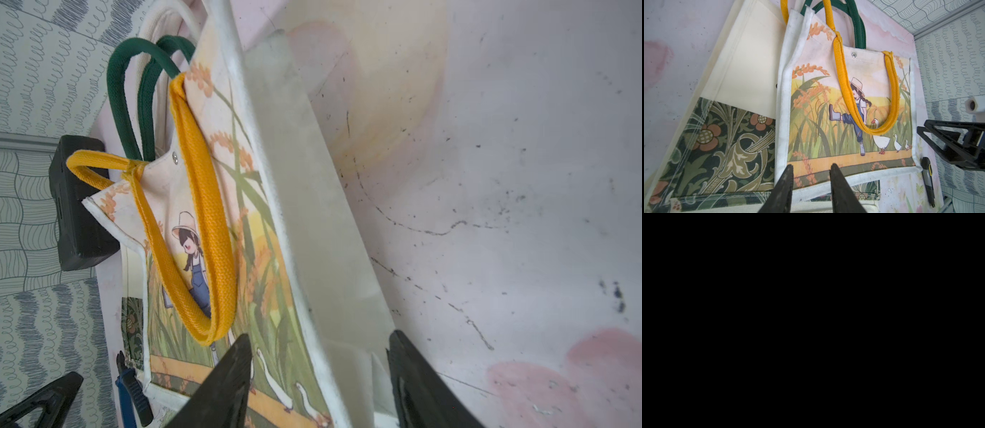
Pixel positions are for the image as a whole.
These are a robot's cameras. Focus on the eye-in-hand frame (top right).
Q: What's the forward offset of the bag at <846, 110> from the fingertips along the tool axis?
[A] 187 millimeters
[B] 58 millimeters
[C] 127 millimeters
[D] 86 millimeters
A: [C]
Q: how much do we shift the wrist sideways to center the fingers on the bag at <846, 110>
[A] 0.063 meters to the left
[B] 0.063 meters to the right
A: [B]
